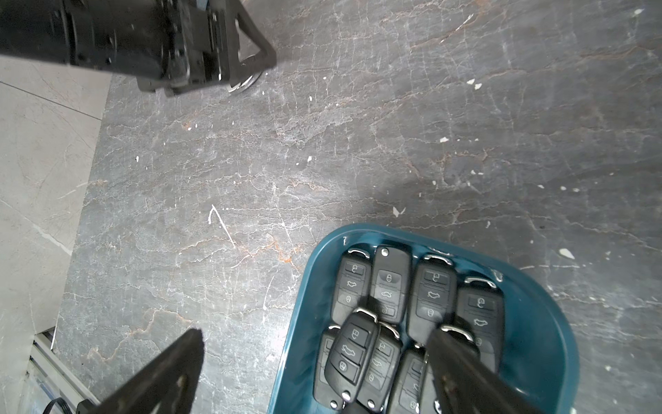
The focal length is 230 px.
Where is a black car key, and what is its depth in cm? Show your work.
Location: (352, 281)
Edge pixels: (335, 284), (368, 289)
Size in the image = sqrt((368 - 335)^2 + (289 - 284)^2) = 33 px
True size: about 3.1 cm
Depth = focal length * true size / size in the image = 230 * 3.1 / 33 = 21.6 cm
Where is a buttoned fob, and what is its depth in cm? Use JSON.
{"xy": [378, 380], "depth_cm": 20.2}
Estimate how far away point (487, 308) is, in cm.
17.6
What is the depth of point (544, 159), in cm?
18.6
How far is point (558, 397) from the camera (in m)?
0.122
